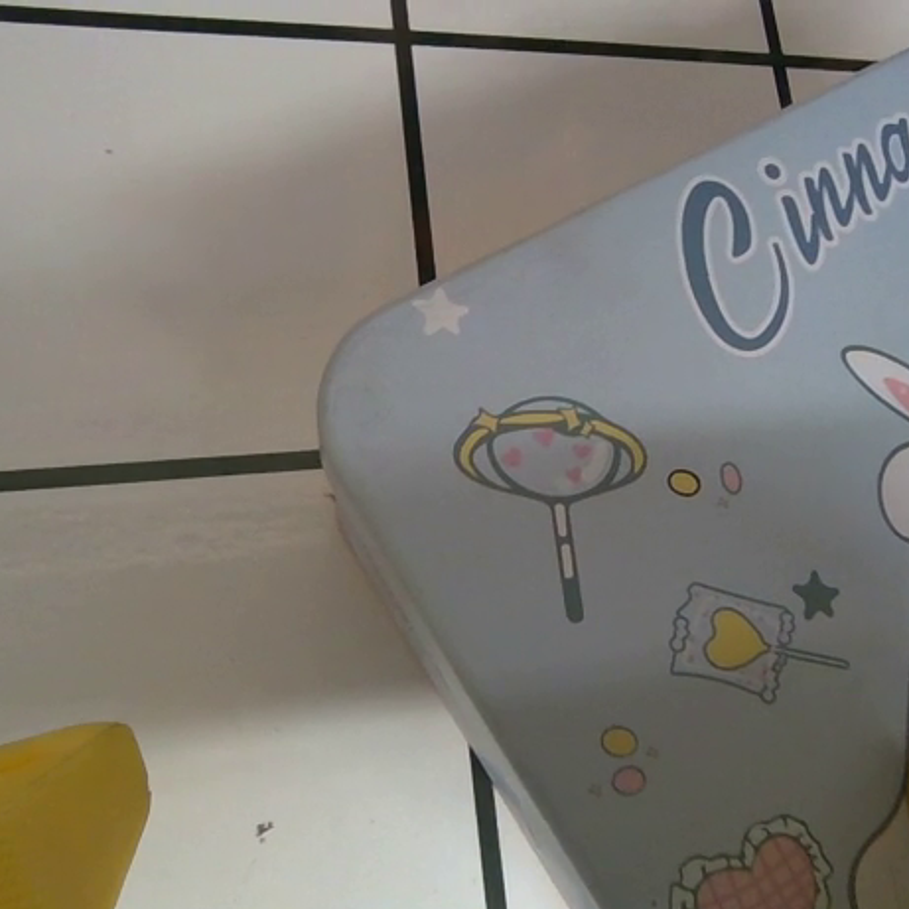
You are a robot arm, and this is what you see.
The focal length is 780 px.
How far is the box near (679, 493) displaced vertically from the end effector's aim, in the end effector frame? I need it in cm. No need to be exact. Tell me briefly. Target offset 3 cm up.
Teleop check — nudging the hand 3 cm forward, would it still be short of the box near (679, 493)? nope
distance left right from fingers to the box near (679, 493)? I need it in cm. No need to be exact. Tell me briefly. Should be 2 cm right.
